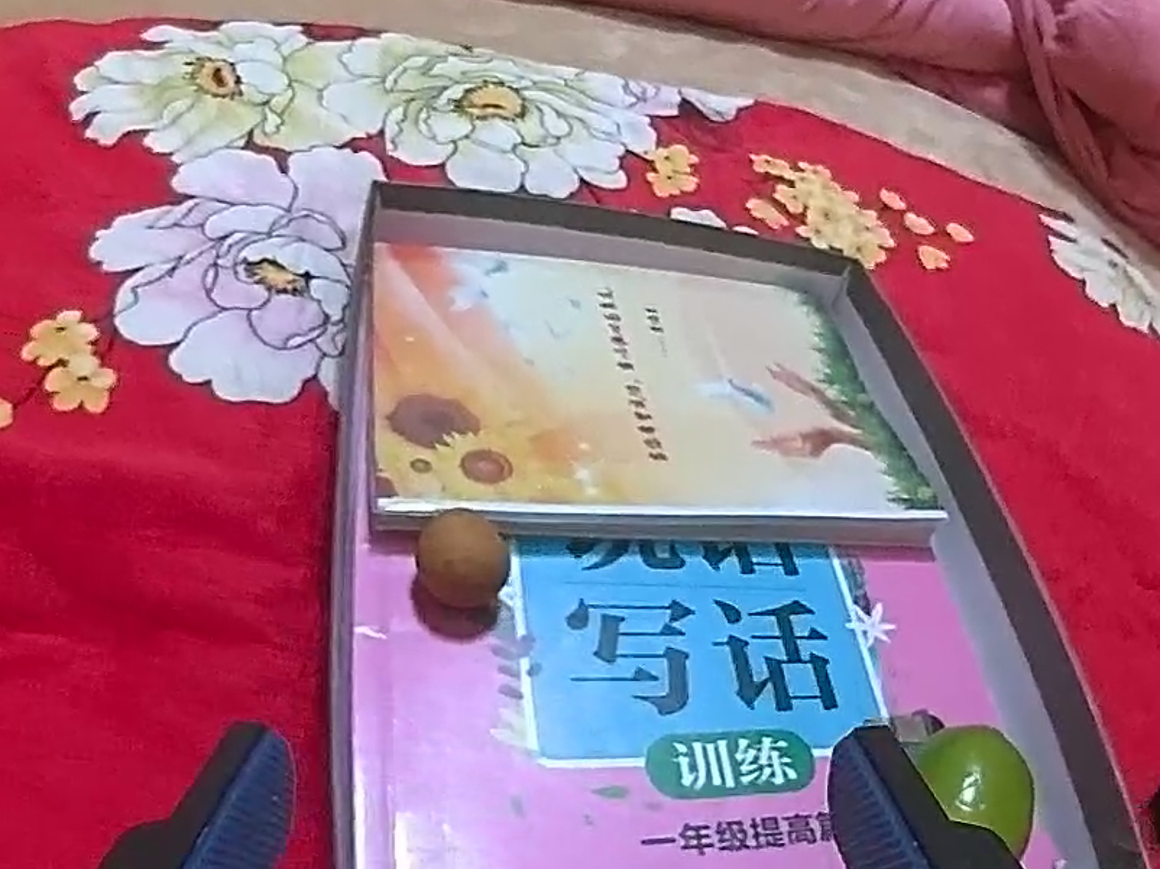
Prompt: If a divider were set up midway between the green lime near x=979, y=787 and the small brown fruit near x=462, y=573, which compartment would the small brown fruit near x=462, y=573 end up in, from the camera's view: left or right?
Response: Left

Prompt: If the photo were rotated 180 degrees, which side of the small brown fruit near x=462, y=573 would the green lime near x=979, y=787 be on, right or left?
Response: Left

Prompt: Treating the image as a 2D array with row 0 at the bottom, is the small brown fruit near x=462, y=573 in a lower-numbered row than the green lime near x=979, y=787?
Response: No

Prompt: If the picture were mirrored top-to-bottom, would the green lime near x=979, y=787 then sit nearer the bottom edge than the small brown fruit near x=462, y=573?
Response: No

